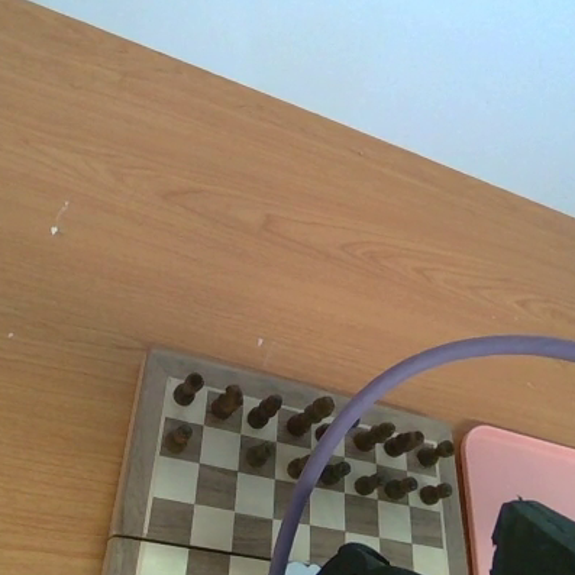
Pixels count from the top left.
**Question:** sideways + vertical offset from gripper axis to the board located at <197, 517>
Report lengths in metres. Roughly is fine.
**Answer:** Shift 0.02 meters left and 0.21 meters down.

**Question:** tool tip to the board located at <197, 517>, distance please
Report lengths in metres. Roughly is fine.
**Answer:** Distance is 0.32 meters.

